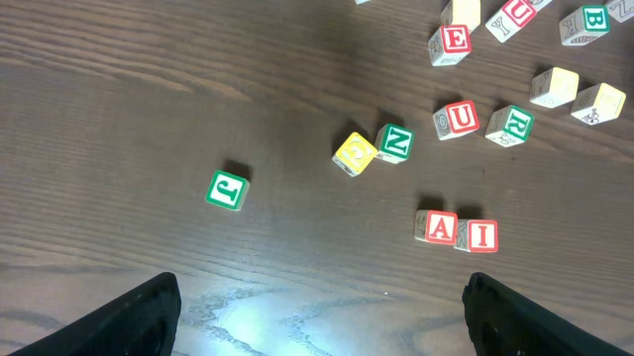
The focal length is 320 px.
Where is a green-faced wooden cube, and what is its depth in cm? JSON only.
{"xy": [230, 186], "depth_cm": 29.0}
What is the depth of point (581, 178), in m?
0.357
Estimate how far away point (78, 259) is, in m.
0.301
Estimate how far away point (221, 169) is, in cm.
32.1
